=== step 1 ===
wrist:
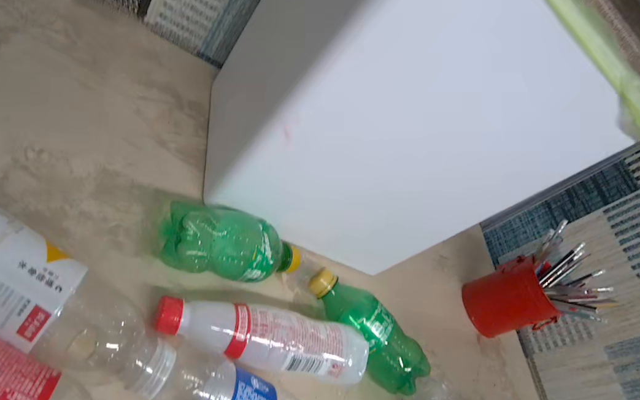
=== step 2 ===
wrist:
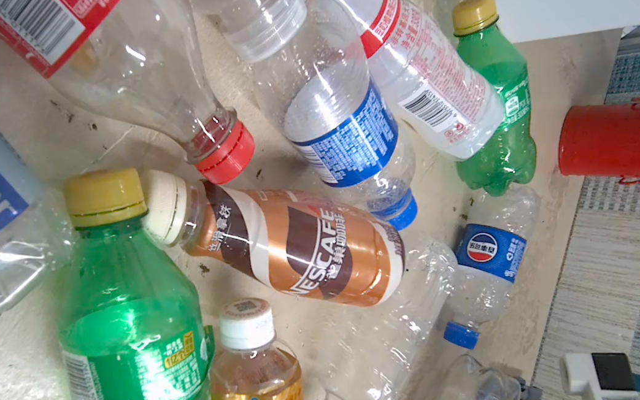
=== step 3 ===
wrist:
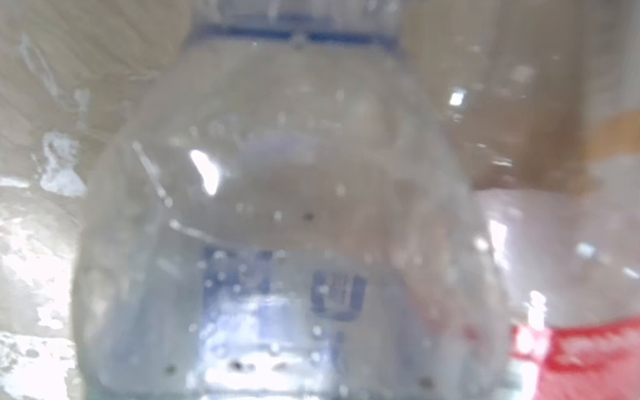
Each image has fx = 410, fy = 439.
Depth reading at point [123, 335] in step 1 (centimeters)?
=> The depth is 25.7 cm.
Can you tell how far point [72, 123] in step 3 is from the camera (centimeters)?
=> The camera is 9.3 cm from point [72, 123] in step 3.
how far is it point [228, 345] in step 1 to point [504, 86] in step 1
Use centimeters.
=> About 28.2 cm apart.
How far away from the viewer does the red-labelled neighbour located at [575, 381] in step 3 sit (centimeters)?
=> The camera is 9.2 cm from the red-labelled neighbour located at [575, 381] in step 3.
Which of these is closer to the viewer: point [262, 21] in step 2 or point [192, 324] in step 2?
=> Point [192, 324] in step 2 is closer to the camera.
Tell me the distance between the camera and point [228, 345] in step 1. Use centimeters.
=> Roughly 32.8 cm.
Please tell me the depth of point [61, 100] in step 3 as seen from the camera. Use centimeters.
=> The depth is 9.1 cm.
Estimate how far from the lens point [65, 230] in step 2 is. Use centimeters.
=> 13.5 cm or so.
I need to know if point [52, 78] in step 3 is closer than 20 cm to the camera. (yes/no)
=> yes
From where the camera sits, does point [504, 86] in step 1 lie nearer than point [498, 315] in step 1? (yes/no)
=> yes
